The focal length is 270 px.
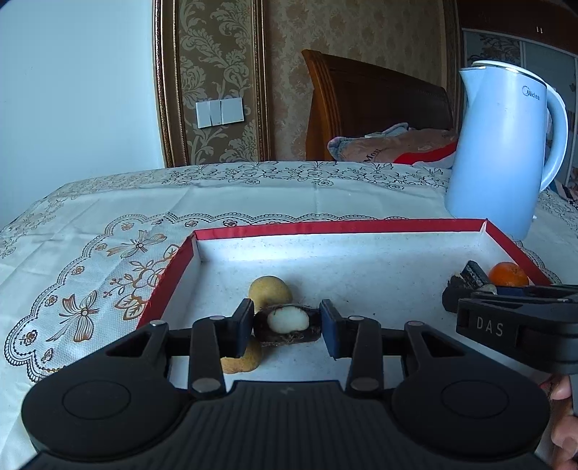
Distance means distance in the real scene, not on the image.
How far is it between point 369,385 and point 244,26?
1.061 m

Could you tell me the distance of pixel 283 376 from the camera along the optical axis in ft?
0.495

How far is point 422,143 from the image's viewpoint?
1.175 meters

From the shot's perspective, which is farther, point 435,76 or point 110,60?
point 435,76

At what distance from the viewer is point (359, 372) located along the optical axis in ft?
0.217

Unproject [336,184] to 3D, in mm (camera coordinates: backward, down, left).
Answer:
(-426, -90, -82)

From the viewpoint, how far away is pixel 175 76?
0.676m

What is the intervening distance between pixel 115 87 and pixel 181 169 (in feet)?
1.467

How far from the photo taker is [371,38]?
46.90 inches

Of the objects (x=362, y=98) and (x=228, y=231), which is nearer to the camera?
(x=228, y=231)

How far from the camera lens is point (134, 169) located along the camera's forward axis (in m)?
0.770

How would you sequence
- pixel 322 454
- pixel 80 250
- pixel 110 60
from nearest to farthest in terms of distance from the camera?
pixel 322 454
pixel 80 250
pixel 110 60

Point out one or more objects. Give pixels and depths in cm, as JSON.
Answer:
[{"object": "red-rimmed box lid", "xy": [336, 227], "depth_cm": 24.6}, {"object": "bed headboard", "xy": [376, 105], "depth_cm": 122.8}, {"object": "patterned tablecloth", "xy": [90, 253], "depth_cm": 27.3}]

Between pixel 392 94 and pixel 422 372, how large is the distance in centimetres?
164.6

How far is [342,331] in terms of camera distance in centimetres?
10.3

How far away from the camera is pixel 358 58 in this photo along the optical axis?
119.1 cm

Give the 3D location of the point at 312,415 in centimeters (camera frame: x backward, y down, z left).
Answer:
(-5.0, 3.8, -0.6)

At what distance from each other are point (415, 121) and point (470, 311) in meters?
1.787
